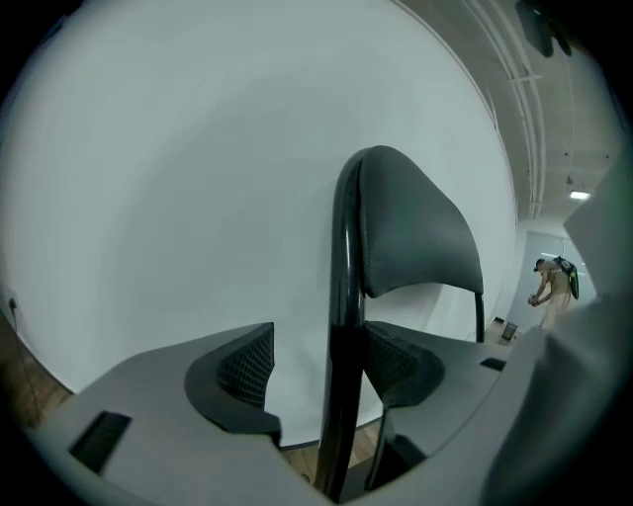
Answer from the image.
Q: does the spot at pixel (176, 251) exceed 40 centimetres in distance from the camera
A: No.
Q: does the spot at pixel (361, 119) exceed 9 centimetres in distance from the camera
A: Yes.
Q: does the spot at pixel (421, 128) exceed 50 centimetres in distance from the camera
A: No.
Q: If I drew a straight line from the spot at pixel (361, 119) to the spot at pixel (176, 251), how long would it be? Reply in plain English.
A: A straight line from the spot at pixel (361, 119) to the spot at pixel (176, 251) would be 36.7 centimetres long.
